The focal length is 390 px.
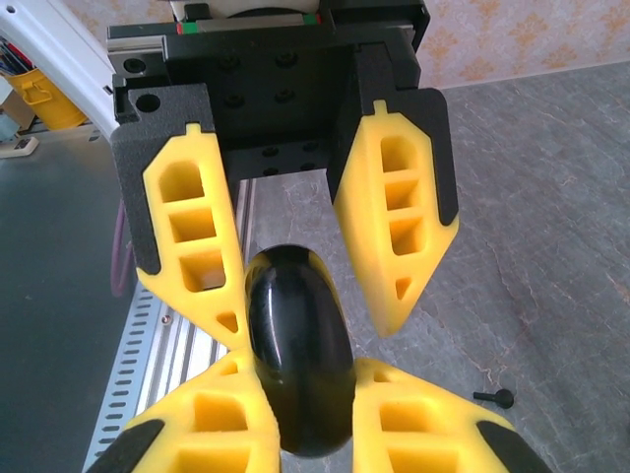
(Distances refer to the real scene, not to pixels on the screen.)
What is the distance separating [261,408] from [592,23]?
0.815 meters

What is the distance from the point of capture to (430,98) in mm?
109

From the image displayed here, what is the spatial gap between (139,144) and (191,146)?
0.013 meters

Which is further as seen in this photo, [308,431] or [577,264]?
[577,264]

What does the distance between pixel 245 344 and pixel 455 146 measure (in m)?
0.510

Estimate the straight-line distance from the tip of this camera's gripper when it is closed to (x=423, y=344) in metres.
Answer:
0.312

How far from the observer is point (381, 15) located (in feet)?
0.397

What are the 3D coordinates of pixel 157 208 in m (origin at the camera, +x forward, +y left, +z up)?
(0.095, 0.040, 0.006)

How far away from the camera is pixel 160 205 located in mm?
95

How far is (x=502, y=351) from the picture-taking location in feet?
1.188

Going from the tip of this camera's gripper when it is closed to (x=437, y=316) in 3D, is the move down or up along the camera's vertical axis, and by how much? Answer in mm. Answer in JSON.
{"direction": "down", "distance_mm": 50}

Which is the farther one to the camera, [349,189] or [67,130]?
[67,130]

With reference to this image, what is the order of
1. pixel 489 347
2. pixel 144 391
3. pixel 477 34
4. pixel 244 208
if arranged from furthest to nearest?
pixel 477 34 → pixel 244 208 → pixel 144 391 → pixel 489 347

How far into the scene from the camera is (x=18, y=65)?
2.072ft

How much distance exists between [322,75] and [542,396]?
1.146ft

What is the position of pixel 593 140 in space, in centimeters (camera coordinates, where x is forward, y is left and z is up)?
(50.6, -36.4, 12.3)

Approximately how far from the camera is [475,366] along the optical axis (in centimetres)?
35.8

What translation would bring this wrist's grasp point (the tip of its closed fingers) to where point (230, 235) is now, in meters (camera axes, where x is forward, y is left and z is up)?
(0.005, 0.023, 0.035)

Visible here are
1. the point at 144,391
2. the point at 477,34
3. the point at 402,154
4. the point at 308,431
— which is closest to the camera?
the point at 308,431

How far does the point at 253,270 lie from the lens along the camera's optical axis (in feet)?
0.290

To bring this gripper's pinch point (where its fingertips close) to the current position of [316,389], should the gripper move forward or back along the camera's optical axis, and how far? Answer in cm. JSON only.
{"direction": "back", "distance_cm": 2.1}

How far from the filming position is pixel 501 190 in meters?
0.479

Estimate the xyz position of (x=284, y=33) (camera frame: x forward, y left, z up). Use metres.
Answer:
(0.106, 0.009, 0.055)

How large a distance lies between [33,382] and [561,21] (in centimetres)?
90.1

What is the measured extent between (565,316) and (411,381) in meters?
0.372

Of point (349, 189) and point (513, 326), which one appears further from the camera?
point (513, 326)

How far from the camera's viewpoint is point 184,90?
101 millimetres
